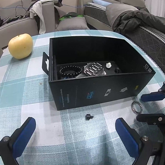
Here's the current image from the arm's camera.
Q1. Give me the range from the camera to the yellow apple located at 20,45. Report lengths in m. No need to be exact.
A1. 0.19 m

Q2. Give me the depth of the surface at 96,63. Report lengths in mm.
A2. 202 mm

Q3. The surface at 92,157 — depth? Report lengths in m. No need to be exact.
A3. 0.10 m

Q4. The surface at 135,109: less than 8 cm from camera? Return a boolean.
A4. false

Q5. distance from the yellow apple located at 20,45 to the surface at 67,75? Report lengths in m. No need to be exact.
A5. 0.16 m

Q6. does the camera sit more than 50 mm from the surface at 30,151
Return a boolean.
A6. true

